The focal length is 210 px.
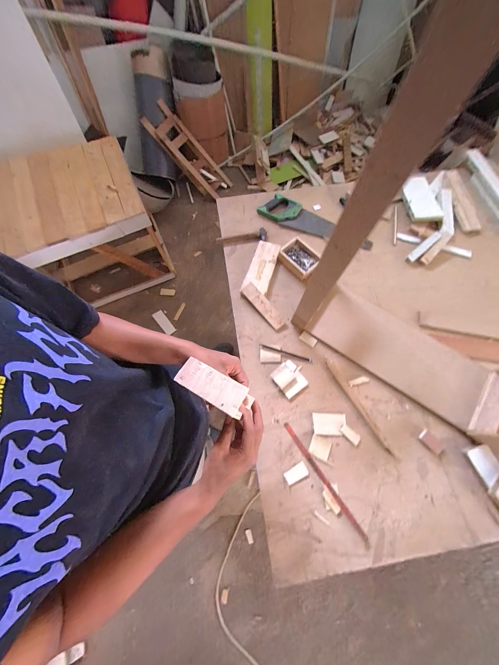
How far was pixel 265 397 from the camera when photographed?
622mm

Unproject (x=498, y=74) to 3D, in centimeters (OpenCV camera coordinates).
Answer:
(139.5, -145.0, 120.3)

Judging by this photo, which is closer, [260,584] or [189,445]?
[189,445]

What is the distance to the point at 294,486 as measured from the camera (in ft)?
1.797

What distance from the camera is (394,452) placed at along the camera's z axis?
1.871ft

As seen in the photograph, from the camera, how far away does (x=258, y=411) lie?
40.2 cm

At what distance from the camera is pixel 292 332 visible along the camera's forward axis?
68.1 centimetres

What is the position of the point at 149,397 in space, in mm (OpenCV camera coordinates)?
(-169, 110, 363)

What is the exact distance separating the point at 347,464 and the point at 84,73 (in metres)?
3.052

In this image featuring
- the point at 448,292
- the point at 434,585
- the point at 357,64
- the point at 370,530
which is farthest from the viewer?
the point at 357,64

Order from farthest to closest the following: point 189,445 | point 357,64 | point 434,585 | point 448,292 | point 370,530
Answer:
point 357,64
point 434,585
point 448,292
point 370,530
point 189,445

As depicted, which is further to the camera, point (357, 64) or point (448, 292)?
point (357, 64)

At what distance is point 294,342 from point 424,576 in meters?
1.420

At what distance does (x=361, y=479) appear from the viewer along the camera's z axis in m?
0.550

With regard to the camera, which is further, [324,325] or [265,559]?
[265,559]

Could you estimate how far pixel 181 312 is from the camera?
1.592 metres

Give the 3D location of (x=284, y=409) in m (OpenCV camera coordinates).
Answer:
(0.101, 0.220, 0.609)

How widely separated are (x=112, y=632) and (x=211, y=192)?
9.215ft

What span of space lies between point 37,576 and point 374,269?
933 millimetres

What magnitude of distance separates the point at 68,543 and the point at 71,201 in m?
1.456

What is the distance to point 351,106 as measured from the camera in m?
1.762

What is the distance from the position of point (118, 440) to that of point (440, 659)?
1.739 m

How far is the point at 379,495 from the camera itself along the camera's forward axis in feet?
1.787
